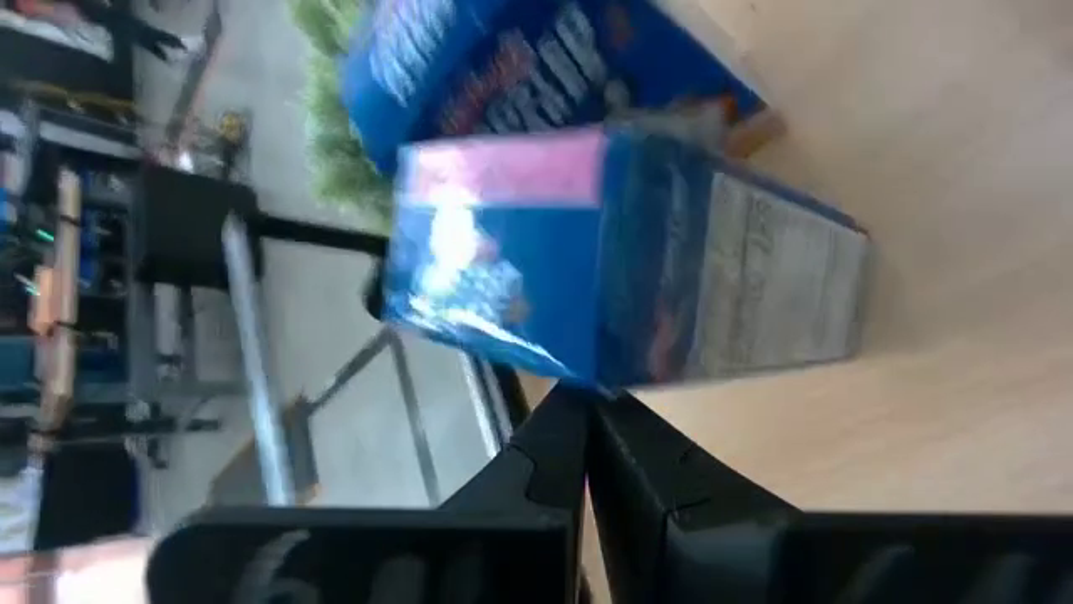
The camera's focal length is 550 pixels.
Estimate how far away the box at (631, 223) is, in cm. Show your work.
Actual span ≈ 4.4 cm
Endpoints: (611, 387), (643, 132)
Span in the image = √((643 - 611)² + (387 - 132)²) = 257 px
Distance from the camera = focal length · actual span / span in the image = 550 · 4.4 / 257 = 9.4 cm
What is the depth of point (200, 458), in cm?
323.2
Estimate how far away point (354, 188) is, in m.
0.258
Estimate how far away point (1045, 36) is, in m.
0.142
